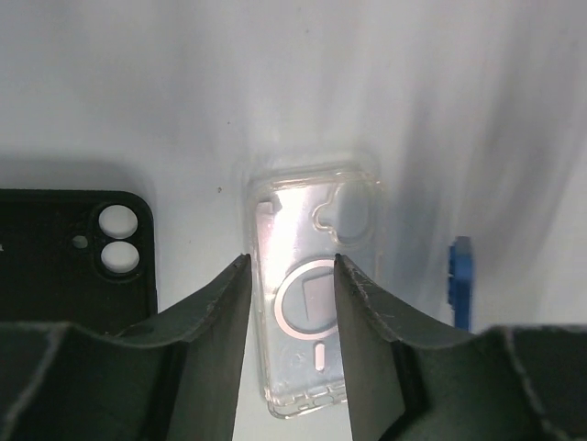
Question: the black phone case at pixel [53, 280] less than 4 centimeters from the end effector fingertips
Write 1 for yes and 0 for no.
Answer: 0

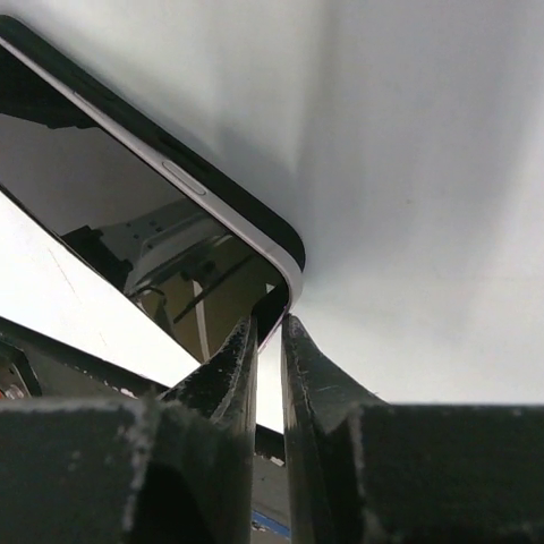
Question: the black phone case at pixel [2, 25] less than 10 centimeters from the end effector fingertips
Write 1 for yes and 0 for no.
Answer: 0

